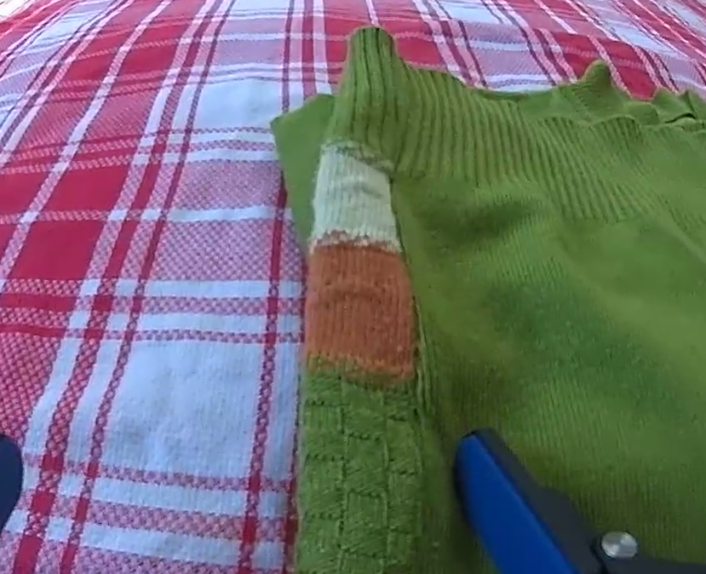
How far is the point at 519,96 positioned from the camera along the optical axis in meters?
0.251

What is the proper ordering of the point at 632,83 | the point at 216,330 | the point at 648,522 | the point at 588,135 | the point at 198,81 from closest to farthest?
the point at 648,522
the point at 216,330
the point at 588,135
the point at 198,81
the point at 632,83

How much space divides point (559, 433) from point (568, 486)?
13 millimetres

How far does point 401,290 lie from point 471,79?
0.663 feet

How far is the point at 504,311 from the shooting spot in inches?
5.34

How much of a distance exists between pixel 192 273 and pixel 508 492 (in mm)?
126

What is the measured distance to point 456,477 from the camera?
0.109 m

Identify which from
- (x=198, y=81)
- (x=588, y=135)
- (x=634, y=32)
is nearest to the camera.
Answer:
(x=588, y=135)

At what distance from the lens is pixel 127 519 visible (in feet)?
0.376

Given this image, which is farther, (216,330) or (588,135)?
(588,135)

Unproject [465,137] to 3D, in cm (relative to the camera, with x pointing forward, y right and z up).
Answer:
(18.7, 4.4, 5.5)

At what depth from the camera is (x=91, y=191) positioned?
201mm

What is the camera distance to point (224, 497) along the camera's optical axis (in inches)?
4.84

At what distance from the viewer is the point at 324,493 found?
3.97 inches

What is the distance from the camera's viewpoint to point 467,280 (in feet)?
0.458

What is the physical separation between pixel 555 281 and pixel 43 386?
0.520ft

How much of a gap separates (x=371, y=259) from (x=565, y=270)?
0.204 ft

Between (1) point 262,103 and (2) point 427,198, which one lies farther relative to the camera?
(1) point 262,103

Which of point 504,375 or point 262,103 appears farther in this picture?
point 262,103

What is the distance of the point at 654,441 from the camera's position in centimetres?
11.1

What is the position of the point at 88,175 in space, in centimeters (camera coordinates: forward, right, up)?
(20.8, -11.7, 5.1)

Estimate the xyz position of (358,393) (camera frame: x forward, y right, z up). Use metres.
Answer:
(0.116, 0.002, -0.024)

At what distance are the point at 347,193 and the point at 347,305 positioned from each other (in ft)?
0.127
